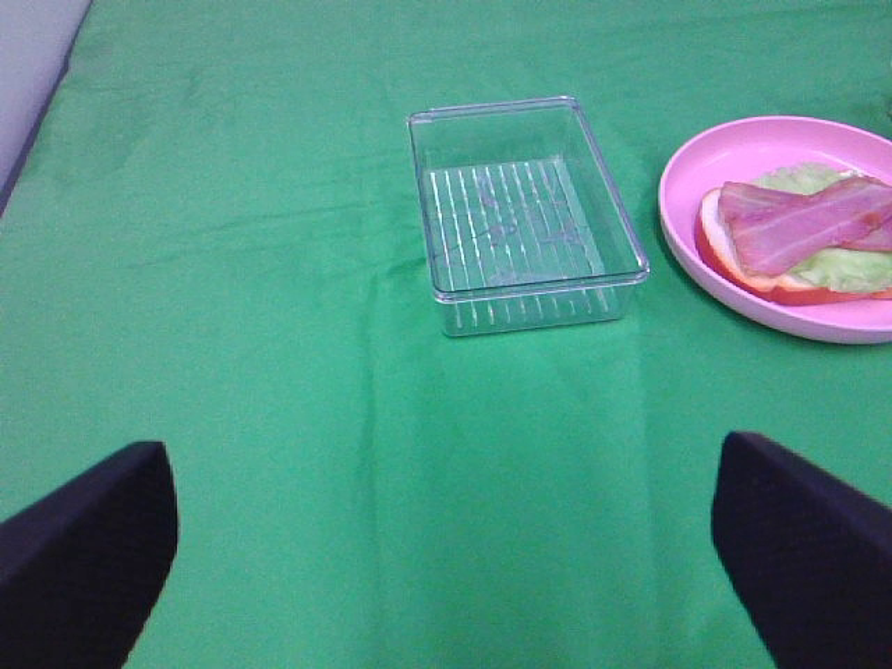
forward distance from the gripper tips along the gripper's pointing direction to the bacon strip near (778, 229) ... 343 mm
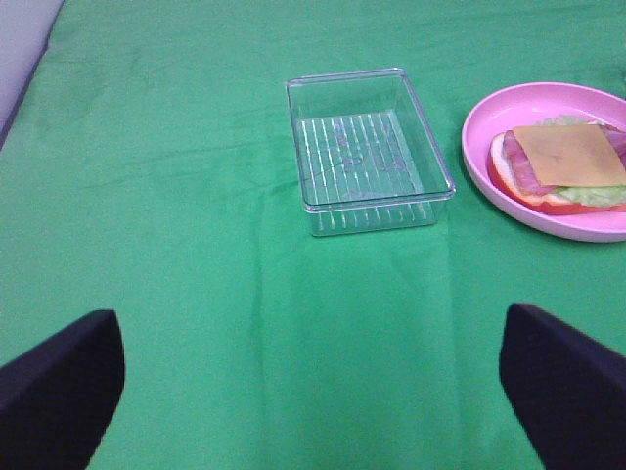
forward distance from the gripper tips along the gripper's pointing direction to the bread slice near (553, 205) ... 308 mm
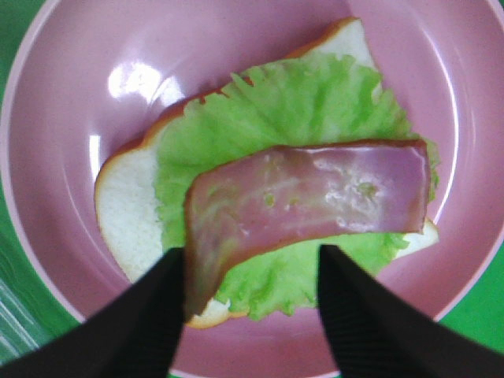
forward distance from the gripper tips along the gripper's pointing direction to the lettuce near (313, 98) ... 48 mm
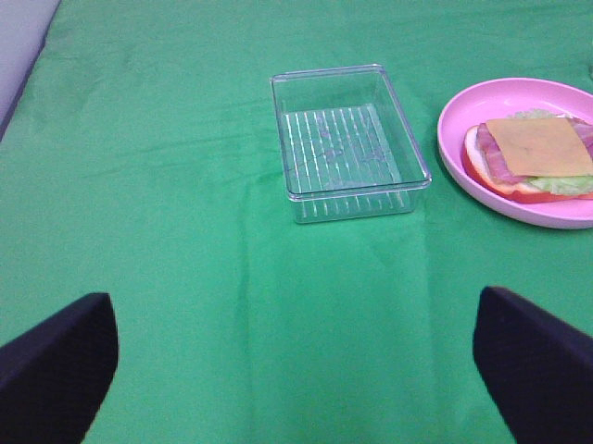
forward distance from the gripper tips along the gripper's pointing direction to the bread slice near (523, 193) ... 308 mm
